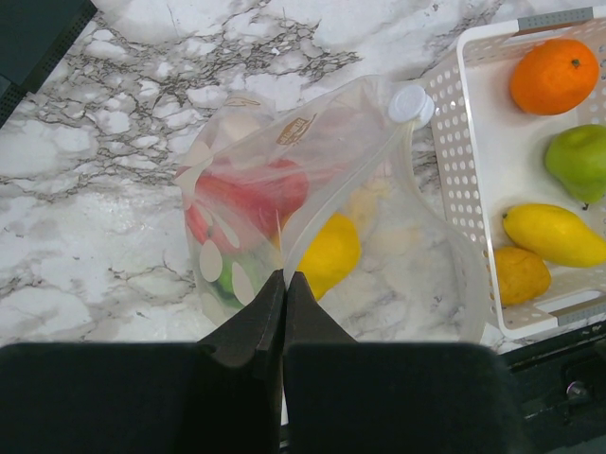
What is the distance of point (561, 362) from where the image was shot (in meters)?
0.477

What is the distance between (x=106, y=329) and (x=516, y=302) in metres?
0.431

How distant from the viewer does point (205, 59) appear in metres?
0.368

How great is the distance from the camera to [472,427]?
2.9cm

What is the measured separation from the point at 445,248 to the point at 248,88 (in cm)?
28.3

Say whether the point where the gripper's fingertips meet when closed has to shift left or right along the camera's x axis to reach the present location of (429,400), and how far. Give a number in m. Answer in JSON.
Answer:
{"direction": "right", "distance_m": 0.017}

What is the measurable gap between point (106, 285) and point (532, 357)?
20.28 inches

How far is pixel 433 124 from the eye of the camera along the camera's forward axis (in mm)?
406

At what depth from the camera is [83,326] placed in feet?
1.223

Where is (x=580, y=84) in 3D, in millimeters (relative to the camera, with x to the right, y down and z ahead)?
(271, -145, 362)

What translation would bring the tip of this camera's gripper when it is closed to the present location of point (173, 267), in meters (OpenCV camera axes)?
(-0.130, 0.018, 0.233)

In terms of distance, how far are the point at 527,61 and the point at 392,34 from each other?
14.3 centimetres

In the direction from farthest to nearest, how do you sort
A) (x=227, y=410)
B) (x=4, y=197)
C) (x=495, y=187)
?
1. (x=495, y=187)
2. (x=4, y=197)
3. (x=227, y=410)

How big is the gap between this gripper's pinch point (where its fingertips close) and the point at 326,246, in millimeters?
142

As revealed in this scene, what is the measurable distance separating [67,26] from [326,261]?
309 millimetres

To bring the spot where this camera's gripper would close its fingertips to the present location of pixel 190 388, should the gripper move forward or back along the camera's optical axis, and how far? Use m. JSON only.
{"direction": "back", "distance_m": 0.114}

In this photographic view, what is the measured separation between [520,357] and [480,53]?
0.368m

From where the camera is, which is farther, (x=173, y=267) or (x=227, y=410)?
(x=173, y=267)

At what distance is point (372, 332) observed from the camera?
0.428m

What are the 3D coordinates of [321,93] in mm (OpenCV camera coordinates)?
(16, -147, 392)

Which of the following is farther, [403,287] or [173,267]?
[403,287]

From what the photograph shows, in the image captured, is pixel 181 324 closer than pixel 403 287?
Yes

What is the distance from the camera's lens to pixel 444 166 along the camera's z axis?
40.4 centimetres

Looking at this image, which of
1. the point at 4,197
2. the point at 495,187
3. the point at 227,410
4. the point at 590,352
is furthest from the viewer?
the point at 590,352

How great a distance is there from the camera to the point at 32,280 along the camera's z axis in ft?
1.182

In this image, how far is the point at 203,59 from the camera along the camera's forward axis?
368 mm

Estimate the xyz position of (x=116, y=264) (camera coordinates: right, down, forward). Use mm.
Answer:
(-191, 33, 372)
